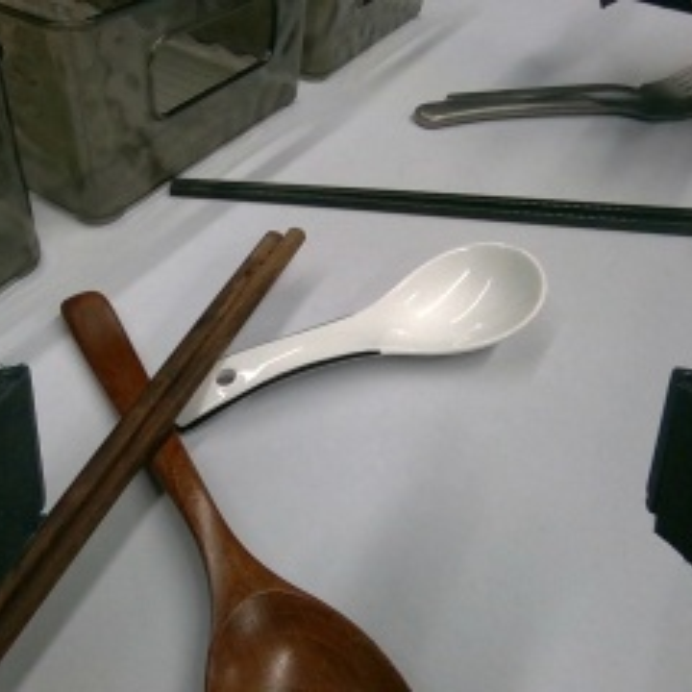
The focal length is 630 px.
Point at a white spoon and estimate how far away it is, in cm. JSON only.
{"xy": [465, 301], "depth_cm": 21.7}
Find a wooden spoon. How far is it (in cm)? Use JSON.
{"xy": [286, 647], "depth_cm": 13.6}
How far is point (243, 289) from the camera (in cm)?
20.6
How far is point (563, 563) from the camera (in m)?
0.167
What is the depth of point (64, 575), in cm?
15.4
